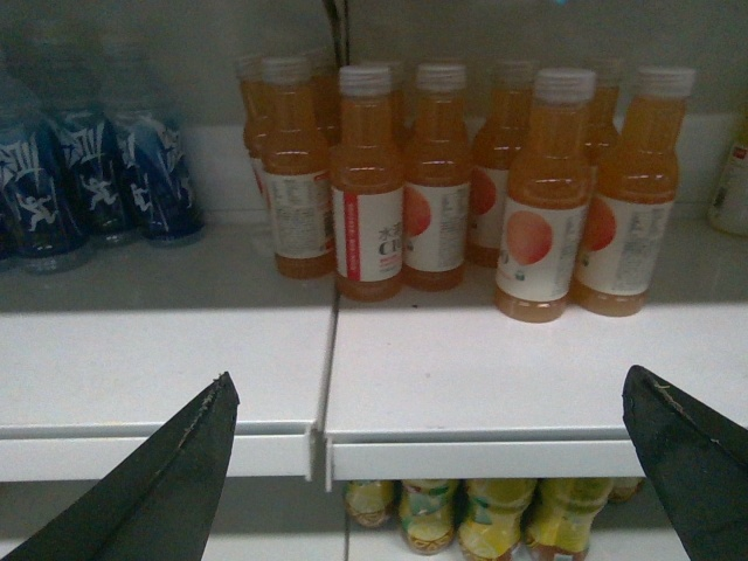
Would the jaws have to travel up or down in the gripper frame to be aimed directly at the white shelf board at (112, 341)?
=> down
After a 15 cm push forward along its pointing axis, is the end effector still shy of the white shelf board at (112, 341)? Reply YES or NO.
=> YES
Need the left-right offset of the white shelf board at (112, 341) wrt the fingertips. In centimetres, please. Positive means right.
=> -23.1
